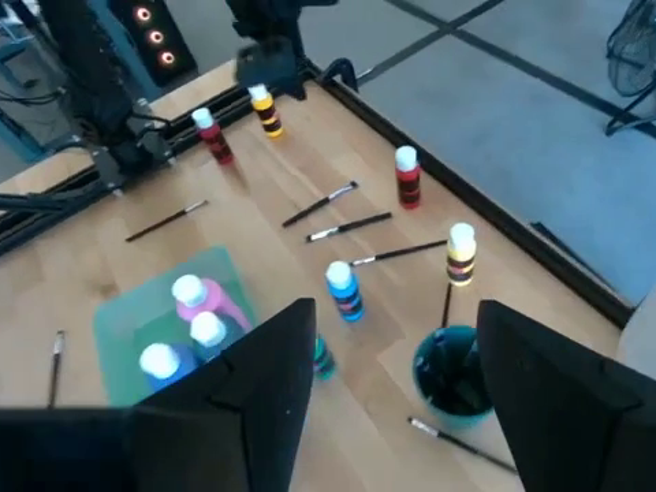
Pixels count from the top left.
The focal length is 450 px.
To grasp the teal cup seen at 448,376, the jaws have to slide right.
From the end effector fingertips to the blue bottle seen at 342,282 it is 39.0 cm.
The teal cup seen at 448,376 lies ahead of the gripper tips, along the gripper axis, by 26.4 cm.
